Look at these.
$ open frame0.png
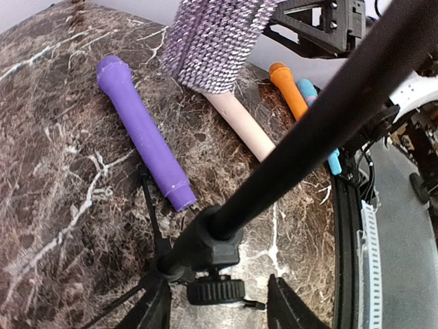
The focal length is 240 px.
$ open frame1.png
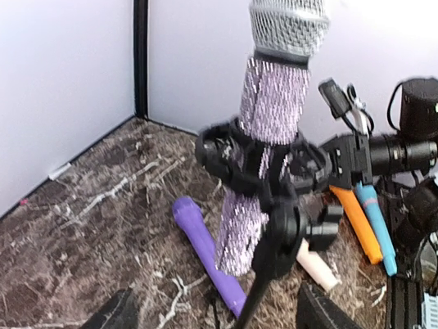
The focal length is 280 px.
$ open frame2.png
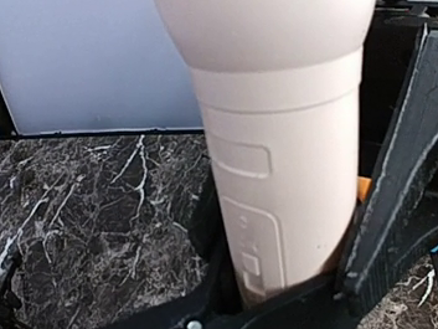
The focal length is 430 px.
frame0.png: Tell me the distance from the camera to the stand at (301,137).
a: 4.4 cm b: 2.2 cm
a
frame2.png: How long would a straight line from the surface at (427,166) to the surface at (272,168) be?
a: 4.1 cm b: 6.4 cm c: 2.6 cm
a
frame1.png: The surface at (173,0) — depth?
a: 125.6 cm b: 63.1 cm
b
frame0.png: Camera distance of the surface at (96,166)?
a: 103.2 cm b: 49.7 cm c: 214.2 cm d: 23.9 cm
d
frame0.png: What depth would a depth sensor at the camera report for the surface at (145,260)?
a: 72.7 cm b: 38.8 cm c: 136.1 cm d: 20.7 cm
d
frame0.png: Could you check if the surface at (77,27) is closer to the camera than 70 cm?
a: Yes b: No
a
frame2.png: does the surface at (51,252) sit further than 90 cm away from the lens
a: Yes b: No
b
